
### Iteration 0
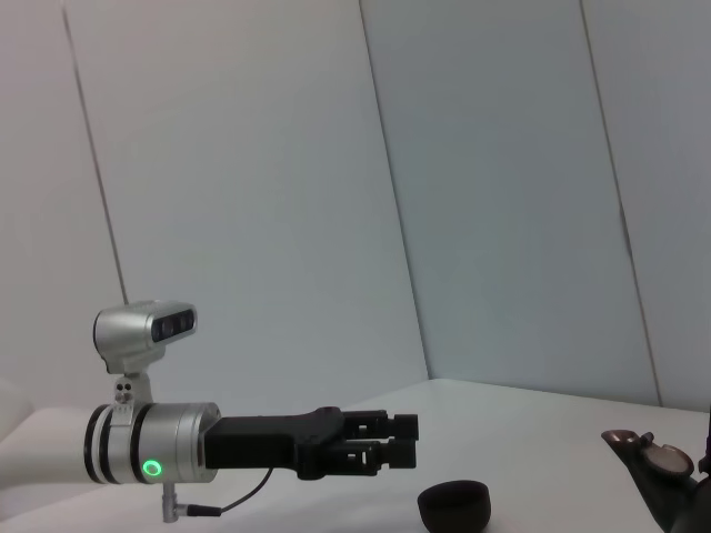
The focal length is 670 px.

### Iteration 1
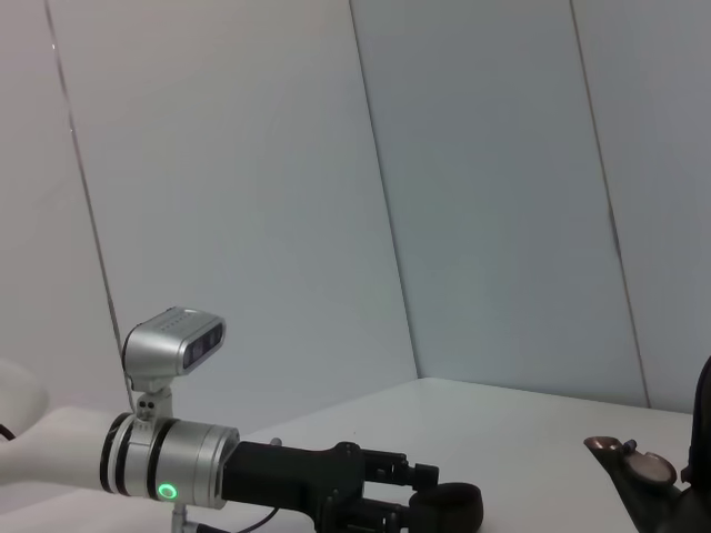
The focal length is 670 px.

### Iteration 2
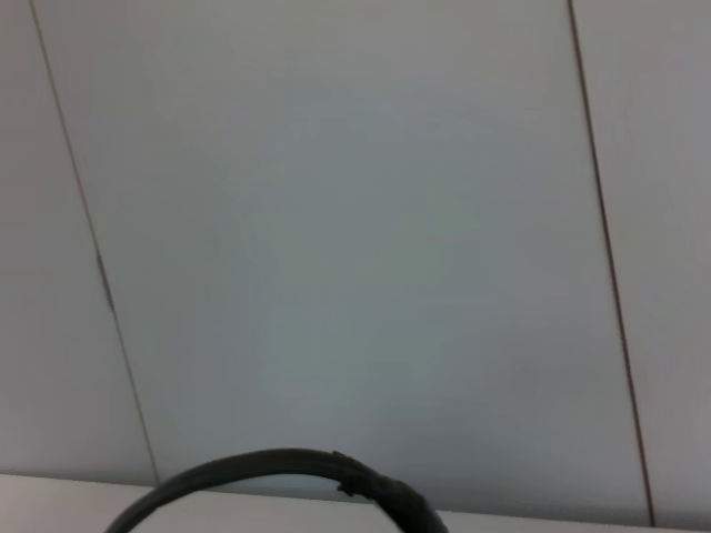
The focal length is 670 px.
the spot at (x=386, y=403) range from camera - 46.9 centimeters
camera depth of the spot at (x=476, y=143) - 39.9 centimeters
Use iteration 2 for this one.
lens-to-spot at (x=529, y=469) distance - 43.0 centimeters
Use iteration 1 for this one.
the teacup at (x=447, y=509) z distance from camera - 45.8 centimeters
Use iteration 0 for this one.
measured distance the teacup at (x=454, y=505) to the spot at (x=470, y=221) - 45.8 centimeters
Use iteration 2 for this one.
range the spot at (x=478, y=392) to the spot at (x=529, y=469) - 5.7 centimeters
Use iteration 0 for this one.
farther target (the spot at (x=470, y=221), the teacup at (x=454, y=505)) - the spot at (x=470, y=221)
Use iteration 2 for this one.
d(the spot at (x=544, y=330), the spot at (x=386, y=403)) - 12.7 centimeters
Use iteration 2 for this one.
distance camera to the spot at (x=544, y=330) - 40.5 centimeters
